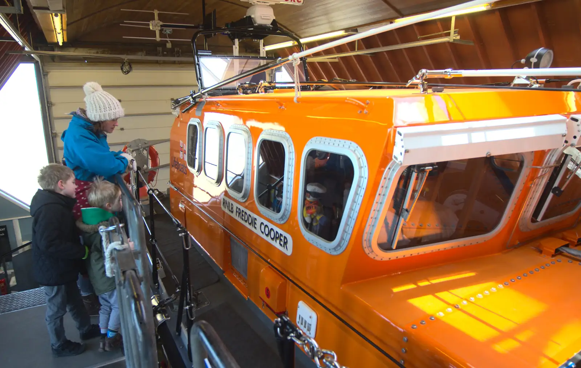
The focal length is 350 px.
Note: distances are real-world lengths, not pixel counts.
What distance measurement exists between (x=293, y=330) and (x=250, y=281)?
1.58 meters

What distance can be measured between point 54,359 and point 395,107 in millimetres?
2975

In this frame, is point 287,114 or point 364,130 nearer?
point 364,130

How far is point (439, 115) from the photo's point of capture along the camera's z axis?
184 centimetres

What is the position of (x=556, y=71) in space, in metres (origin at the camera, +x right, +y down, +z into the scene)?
(1.21, -0.51, 1.59)

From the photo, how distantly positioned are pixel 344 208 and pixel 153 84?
8893mm

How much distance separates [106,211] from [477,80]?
224 inches

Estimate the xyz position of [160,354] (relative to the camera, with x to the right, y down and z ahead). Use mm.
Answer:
(-1079, 1421, 2912)

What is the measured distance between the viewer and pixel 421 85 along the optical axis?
2.05m

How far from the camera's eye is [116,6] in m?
6.75

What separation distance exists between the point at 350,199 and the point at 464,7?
1037 millimetres

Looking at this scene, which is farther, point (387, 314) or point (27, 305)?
point (27, 305)

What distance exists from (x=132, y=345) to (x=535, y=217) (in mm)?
2699

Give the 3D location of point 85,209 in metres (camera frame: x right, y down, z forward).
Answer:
(-1.49, 0.19, 2.54)

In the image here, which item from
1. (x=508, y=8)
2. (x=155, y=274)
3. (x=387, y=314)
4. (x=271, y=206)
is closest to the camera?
(x=387, y=314)

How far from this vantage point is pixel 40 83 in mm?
8133

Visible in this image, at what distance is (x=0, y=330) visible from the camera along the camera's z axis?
2.94m

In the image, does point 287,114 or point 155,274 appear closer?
point 287,114

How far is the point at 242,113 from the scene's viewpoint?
3191 millimetres

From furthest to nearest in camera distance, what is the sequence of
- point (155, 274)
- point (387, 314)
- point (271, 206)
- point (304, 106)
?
1. point (155, 274)
2. point (271, 206)
3. point (304, 106)
4. point (387, 314)

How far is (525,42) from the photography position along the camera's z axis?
15.7 feet

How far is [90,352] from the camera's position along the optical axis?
2.64 m

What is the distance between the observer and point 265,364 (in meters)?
2.65
